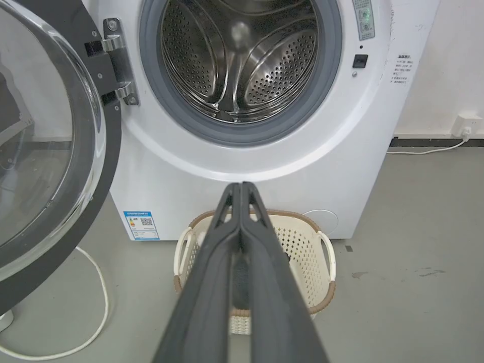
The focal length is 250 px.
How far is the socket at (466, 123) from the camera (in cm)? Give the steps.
Physical span ≈ 11.4 cm
Opposite edges: (460, 137), (472, 112)
Span in the image = √((472 − 460)² + (137 − 112)²) = 28 px
Depth = focal length × physical span / span in the image = 250 × 11.4 / 28 = 101.8 cm
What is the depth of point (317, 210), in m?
0.598
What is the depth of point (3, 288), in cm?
29.2
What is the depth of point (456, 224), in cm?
74.6
